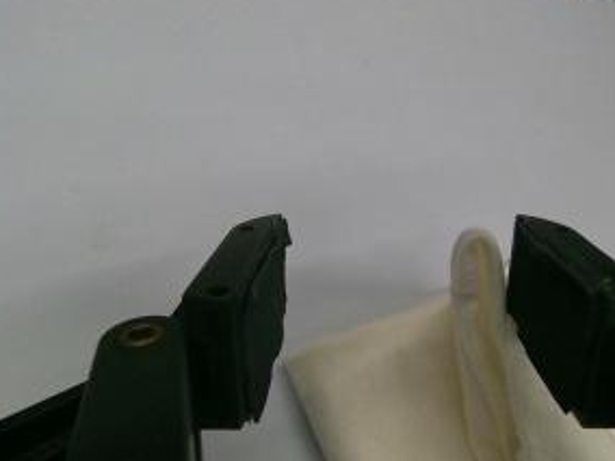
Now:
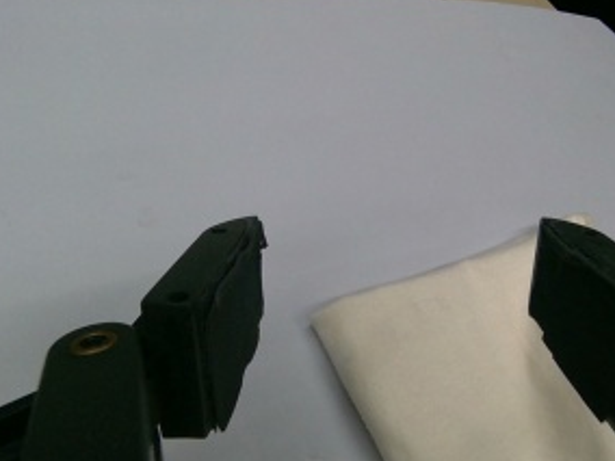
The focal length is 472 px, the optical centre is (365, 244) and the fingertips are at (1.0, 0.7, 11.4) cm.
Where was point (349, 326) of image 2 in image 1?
[325, 372]
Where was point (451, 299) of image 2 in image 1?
[432, 334]
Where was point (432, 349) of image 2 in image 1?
[412, 395]
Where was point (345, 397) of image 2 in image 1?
[318, 455]
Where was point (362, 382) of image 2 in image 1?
[337, 439]
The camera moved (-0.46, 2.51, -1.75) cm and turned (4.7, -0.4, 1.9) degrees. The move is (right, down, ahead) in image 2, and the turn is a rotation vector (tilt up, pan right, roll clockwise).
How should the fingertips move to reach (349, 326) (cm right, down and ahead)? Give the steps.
Match in image 1: (325, 372)
Lens distortion: small
With the camera's turn undone = (325, 372) rotated by (-4.7, 0.4, -1.9) degrees = (332, 416)
Disparity in y = 416 - 326 = 90 px
Pixels from centre = 416 - 244 = 172 px
Depth = (focal length * move down - pixels from centre * move ahead) / disparity = (472 * 2.51 - 172 * (-1.75)) / 90 = (1184.72 - (-301)) / 90 = 1485.72 / 90 = 16.5 cm
Right of the camera = (x - centre x) * depth / focal length = (349 - 365) * 16.5 / 472 = -0.6 cm
Down from the camera = (y - centre y) * depth / focal length = (326 - 244) * 16.5 / 472 = 2.9 cm
Offset = (right, down, depth) - fingertips = (-0.6, 2.9, 16.5) - (1.0, 0.7, 11.4) = (-1.6, 2.2, 5.1) cm
If I closed now, would that point be between the fingertips? no
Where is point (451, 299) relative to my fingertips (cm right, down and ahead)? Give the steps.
Match in image 1: (432, 334)
Lens distortion: small
With the camera's turn undone = (432, 334) rotated by (-4.7, 0.4, -1.9) degrees = (440, 373)
Disparity in y = 373 - 299 = 74 px
Pixels from centre = 373 - 244 = 129 px
Depth = (focal length * move down - pixels from centre * move ahead) / disparity = (472 * 2.51 - 129 * (-1.75)) / 74 = (1184.72 - (-225.75)) / 74 = 1410.47 / 74 = 19.1 cm
Right of the camera = (x - centre x) * depth / focal length = (451 - 365) * 19.1 / 472 = 3.5 cm
Down from the camera = (y - centre y) * depth / focal length = (299 - 244) * 19.1 / 472 = 2.2 cm
Offset = (right, down, depth) - fingertips = (3.5, 2.2, 19.1) - (1.0, 0.7, 11.4) = (2.5, 1.5, 7.7) cm
If I closed now, would that point be between the fingertips? no
